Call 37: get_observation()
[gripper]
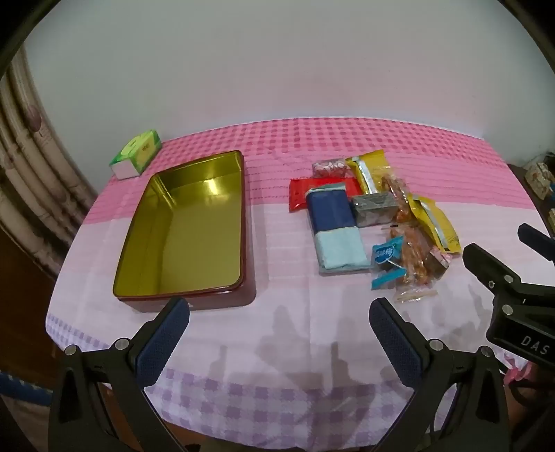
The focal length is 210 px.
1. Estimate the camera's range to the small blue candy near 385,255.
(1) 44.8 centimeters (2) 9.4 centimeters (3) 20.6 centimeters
(3)
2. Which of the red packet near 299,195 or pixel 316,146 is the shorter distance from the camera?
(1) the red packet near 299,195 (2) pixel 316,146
(1)
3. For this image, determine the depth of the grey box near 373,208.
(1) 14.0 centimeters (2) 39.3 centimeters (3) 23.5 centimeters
(3)
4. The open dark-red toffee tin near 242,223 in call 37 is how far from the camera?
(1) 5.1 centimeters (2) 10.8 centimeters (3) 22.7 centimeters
(3)
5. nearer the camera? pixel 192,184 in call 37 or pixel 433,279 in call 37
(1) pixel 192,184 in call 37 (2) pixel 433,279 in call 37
(2)
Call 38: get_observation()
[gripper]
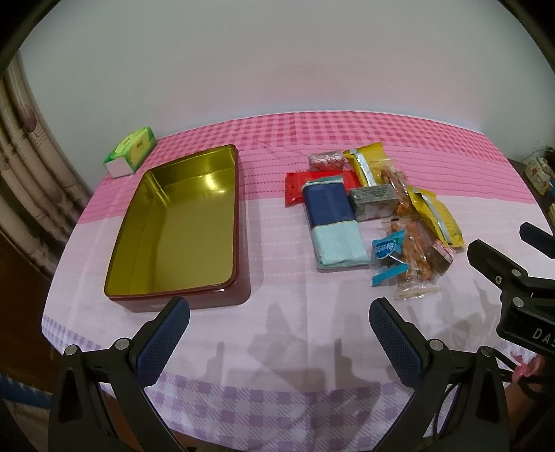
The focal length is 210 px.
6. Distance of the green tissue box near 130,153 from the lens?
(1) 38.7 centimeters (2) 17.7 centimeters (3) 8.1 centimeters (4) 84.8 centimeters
(1)
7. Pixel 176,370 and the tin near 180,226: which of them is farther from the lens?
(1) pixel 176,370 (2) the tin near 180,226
(2)
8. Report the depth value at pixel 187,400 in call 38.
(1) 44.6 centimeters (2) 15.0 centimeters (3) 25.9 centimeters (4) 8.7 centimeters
(2)
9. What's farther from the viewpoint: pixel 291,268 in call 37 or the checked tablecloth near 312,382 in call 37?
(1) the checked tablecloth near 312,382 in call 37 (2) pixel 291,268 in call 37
(2)
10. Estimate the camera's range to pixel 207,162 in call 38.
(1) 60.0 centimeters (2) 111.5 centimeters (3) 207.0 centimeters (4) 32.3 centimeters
(4)
